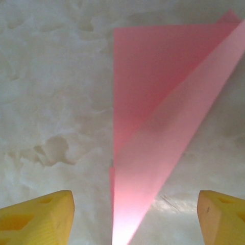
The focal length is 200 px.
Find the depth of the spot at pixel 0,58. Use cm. roughly 19.5 cm
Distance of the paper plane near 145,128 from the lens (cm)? roughly 14.1 cm
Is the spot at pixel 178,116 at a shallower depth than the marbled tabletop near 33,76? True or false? true
